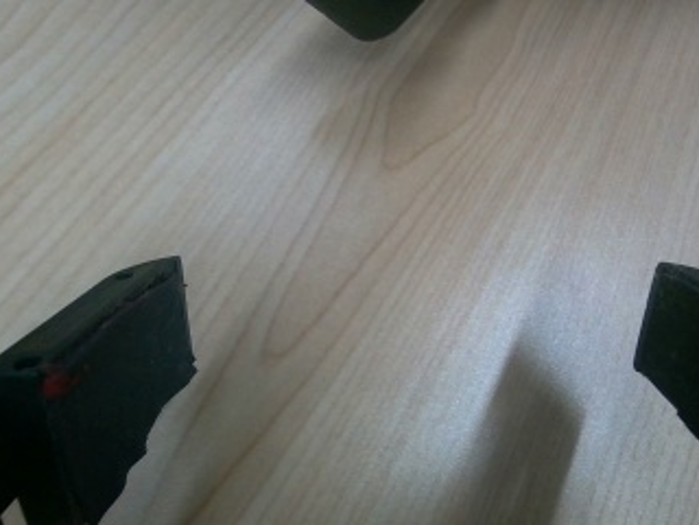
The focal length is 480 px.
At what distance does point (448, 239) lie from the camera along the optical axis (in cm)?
12.2

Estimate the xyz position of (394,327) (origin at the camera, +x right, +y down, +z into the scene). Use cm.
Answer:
(1.1, 1.5, 11.3)

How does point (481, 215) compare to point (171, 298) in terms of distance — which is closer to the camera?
point (171, 298)

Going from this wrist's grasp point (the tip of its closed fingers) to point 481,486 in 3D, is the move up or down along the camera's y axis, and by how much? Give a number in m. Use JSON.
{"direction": "down", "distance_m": 0.041}

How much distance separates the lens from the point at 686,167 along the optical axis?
13.6 centimetres

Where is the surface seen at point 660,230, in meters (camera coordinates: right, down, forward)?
(0.086, -0.009, 0.127)

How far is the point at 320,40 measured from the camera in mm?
146

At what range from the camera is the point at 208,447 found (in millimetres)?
101

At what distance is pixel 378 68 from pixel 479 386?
9.6 cm

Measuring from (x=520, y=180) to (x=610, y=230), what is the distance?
2.8 centimetres

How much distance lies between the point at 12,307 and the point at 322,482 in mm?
80

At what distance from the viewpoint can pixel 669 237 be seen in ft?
0.414

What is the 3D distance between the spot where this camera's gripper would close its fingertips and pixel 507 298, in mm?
26

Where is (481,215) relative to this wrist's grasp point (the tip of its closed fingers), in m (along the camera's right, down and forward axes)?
(0.021, -0.020, 0.013)

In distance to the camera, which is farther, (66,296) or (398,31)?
(398,31)

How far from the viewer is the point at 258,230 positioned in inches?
4.74

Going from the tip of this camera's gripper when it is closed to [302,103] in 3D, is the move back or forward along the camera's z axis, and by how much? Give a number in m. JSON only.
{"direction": "forward", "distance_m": 0.023}

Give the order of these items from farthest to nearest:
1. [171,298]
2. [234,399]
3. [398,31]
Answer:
[398,31], [234,399], [171,298]

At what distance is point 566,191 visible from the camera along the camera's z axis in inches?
5.12

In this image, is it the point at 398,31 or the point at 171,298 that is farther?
the point at 398,31

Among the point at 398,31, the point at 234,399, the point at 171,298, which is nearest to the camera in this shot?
the point at 171,298

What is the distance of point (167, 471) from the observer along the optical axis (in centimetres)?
9.9

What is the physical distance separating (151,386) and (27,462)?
0.020 meters

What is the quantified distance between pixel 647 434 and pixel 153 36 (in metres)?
0.170

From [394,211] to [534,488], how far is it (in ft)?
0.238

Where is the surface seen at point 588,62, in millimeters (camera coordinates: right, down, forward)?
(78, -65, 150)

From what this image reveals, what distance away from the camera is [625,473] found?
0.103 metres
